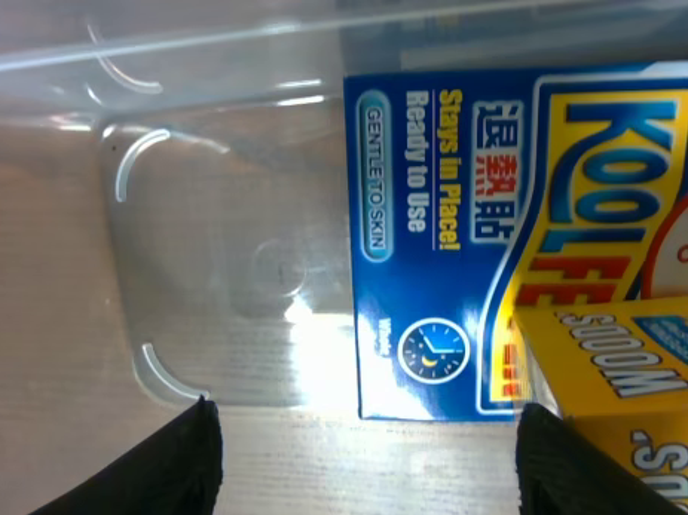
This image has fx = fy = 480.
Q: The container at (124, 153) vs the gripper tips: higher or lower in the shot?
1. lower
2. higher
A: 2
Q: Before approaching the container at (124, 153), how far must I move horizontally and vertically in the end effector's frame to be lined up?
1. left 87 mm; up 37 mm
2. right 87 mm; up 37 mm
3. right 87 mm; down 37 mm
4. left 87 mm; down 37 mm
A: 1
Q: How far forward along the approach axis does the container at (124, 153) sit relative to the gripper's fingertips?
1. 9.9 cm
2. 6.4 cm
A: 1
